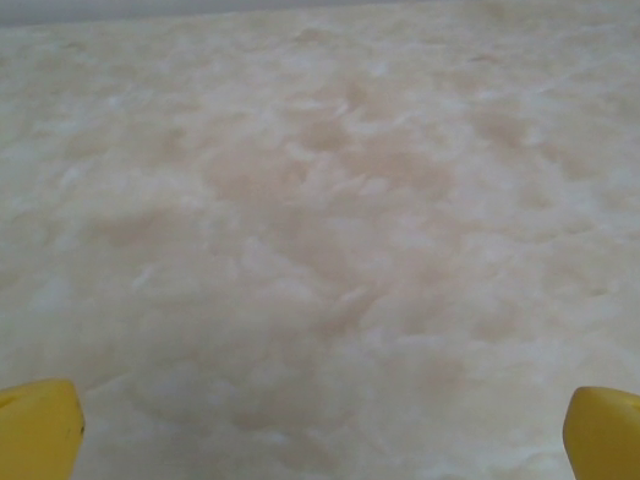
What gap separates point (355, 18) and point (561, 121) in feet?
0.712

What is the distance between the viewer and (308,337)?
0.826 feet

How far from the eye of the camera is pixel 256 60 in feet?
1.360

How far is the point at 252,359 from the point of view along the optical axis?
0.244 metres

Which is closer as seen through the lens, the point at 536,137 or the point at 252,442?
the point at 252,442

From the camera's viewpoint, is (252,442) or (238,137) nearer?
(252,442)

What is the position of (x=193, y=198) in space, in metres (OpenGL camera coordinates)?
(-0.082, 0.027, -0.312)

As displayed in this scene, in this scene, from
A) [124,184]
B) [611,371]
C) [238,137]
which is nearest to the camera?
[611,371]

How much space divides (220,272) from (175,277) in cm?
2.6

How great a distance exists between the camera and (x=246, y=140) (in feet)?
1.146

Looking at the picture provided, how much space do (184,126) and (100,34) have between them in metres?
0.169

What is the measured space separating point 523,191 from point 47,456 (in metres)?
0.306

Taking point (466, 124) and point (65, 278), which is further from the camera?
point (466, 124)

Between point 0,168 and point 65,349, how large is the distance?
162 mm

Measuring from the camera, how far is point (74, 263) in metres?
0.279

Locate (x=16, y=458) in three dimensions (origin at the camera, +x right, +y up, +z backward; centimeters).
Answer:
(-4.8, -3.5, -7.6)

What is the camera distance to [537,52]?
1.413 feet

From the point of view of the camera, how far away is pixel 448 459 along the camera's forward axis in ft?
0.704

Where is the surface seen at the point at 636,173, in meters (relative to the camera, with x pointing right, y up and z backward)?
(0.221, 0.047, -0.332)

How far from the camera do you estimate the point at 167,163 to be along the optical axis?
0.333 metres

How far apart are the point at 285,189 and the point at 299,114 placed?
8.1 centimetres

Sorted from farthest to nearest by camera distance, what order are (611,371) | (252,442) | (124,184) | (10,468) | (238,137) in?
(238,137) > (124,184) > (611,371) > (252,442) > (10,468)

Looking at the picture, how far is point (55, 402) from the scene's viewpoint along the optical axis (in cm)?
8.8
